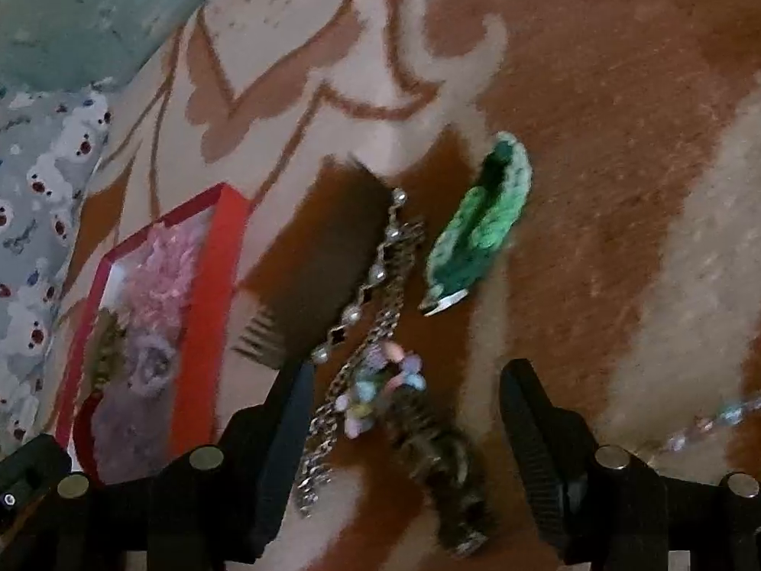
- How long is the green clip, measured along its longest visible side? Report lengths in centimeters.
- 8.8 cm
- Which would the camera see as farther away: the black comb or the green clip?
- the black comb
